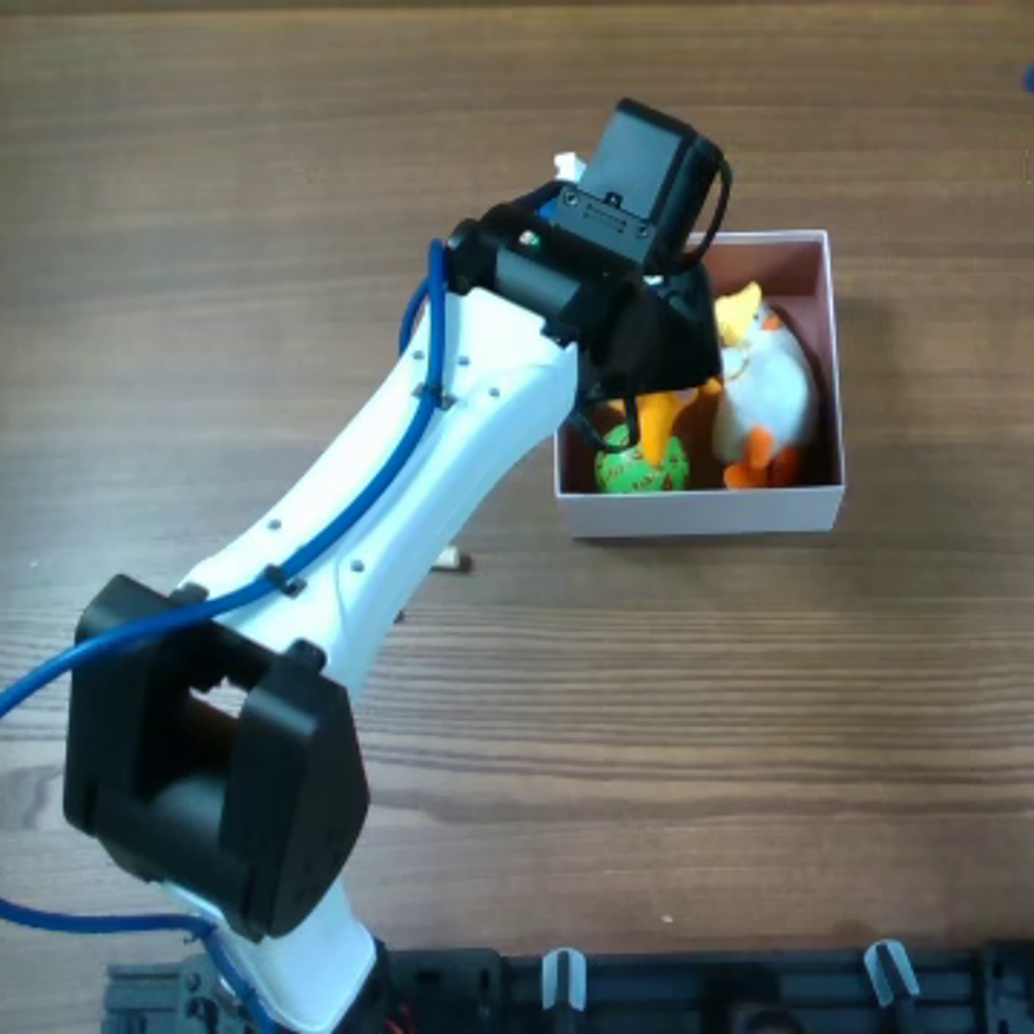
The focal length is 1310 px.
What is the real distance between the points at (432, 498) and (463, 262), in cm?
11.4
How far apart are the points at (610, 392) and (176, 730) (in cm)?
32.7
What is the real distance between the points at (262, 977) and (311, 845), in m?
0.174
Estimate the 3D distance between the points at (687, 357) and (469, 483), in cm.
24.2
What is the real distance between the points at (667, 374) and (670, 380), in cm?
0.4
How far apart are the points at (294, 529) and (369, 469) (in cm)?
3.5
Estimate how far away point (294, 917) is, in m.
0.478
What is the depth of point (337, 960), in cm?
64.6
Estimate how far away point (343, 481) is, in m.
0.476
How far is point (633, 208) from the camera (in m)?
0.601
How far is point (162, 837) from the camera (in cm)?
46.4
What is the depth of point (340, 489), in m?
0.474
